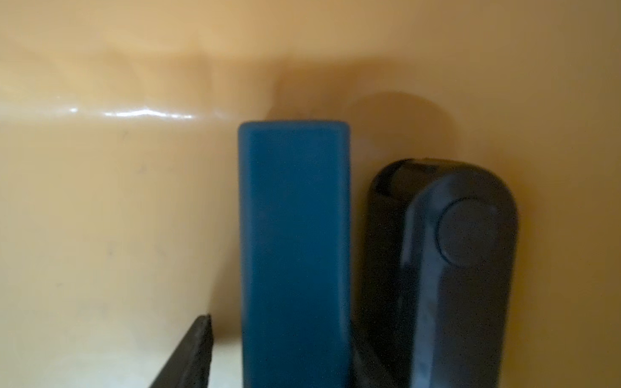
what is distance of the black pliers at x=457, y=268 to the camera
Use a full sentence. The black pliers at x=457, y=268 lies at roughly 7.8 centimeters from the camera.
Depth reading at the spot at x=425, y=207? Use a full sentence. In this image, the depth of the spot at x=425, y=207 is roughly 7.4 centimeters.
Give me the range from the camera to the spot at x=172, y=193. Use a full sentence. Measured from the camera, the spot at x=172, y=193 is 9.0 centimeters away.
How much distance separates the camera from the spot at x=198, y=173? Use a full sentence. The z-distance from the camera to the spot at x=198, y=173 is 9.0 centimeters.
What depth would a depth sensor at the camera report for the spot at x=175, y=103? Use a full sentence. The spot at x=175, y=103 has a depth from the camera of 8.3 centimeters.
